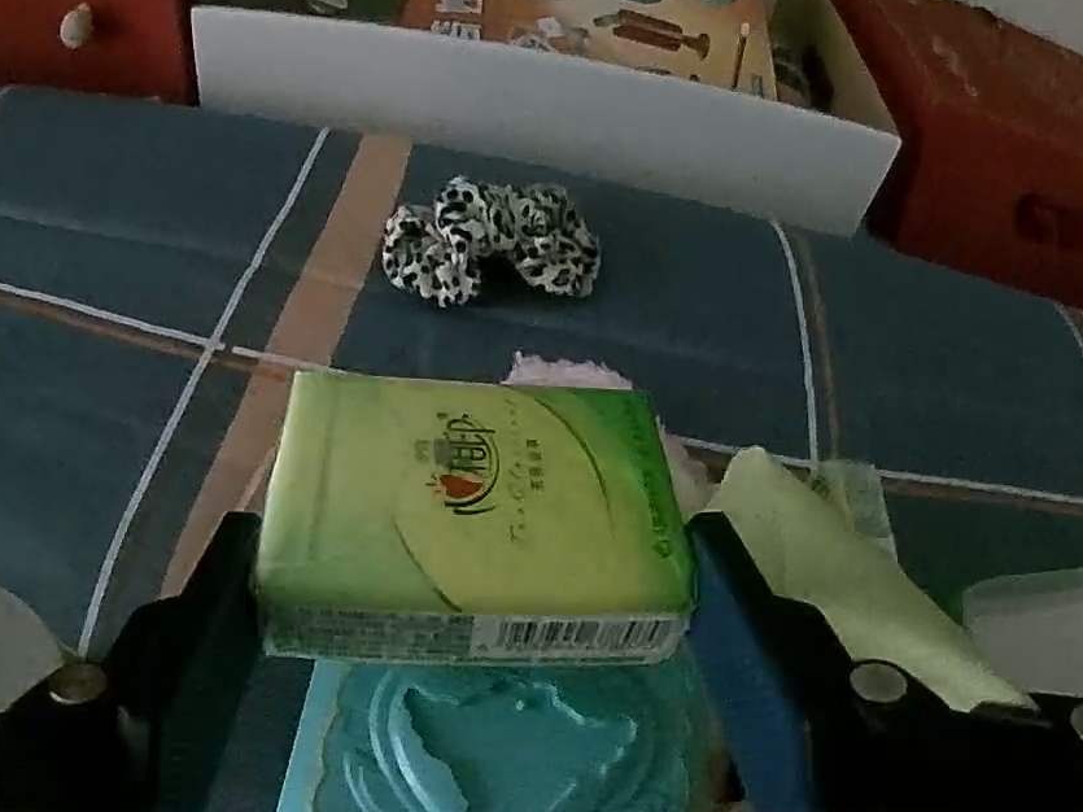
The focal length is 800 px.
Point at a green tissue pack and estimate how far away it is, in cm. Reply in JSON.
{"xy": [472, 522], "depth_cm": 11.2}
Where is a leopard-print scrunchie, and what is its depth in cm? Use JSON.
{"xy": [492, 238], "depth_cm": 30.4}
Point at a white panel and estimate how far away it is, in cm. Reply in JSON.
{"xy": [537, 107], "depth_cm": 41.3}
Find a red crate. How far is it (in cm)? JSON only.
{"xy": [1030, 131], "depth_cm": 43.5}
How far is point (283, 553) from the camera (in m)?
0.105
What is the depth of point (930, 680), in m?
0.155
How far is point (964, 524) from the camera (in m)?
0.275
